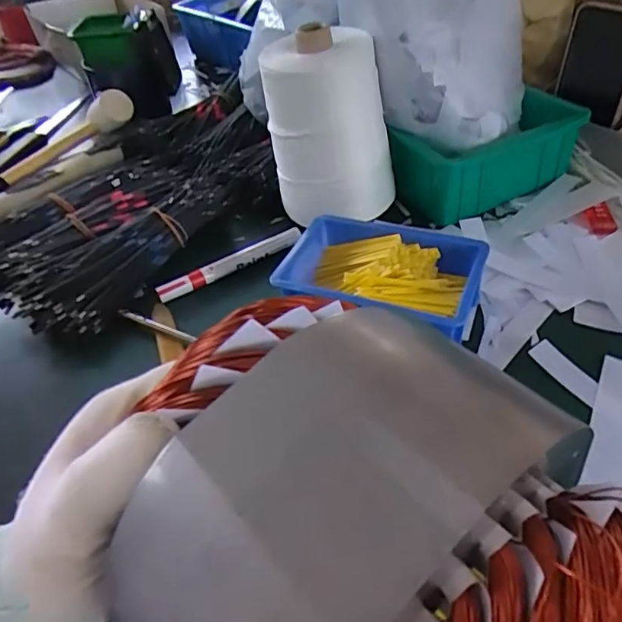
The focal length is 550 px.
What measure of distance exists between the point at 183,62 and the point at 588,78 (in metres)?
0.674

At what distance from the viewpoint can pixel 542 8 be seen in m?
0.595

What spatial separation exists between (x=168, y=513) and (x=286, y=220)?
1.352 feet

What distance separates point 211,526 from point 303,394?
4.8cm

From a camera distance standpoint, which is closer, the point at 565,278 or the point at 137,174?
the point at 565,278

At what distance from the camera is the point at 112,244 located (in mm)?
500

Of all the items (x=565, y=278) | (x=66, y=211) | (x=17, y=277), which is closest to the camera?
(x=565, y=278)

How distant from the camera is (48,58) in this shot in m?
1.048

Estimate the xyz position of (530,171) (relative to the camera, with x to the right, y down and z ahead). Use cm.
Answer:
(21.0, -13.4, 51.5)

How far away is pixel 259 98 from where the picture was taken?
2.198 ft

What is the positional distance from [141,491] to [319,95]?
14.57 inches

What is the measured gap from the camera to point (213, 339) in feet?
0.587

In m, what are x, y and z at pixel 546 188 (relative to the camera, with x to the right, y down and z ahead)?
(0.234, -0.122, 0.536)

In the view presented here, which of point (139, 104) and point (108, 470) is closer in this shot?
point (108, 470)

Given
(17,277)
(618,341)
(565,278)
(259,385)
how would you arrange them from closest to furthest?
(259,385)
(618,341)
(565,278)
(17,277)

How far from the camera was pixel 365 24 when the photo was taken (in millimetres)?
493

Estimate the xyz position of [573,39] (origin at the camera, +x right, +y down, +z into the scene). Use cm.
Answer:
(25.9, -26.9, 52.9)

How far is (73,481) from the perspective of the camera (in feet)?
0.554

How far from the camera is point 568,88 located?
0.545m

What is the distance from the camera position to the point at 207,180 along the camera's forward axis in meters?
0.565

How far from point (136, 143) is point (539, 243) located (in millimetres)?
465

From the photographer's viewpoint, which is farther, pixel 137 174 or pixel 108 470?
pixel 137 174

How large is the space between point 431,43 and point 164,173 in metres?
0.303
